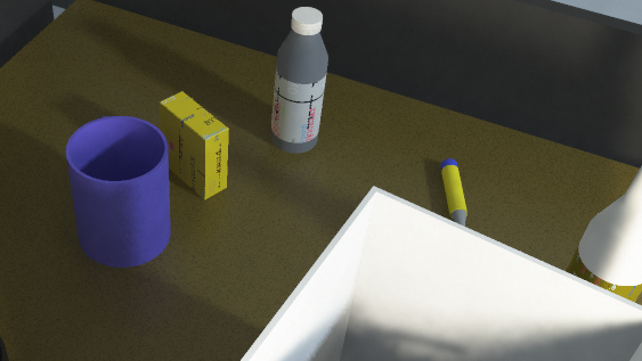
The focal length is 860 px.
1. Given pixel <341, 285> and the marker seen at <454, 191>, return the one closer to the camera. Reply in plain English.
pixel <341, 285>
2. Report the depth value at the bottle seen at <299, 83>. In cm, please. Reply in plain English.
Roughly 86.7cm from the viewpoint.
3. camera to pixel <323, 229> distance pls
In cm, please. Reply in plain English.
That's 85.6cm.
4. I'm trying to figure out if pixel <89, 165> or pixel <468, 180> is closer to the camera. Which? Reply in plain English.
Looks like pixel <89, 165>.
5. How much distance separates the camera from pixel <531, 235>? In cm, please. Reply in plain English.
About 88.1cm.
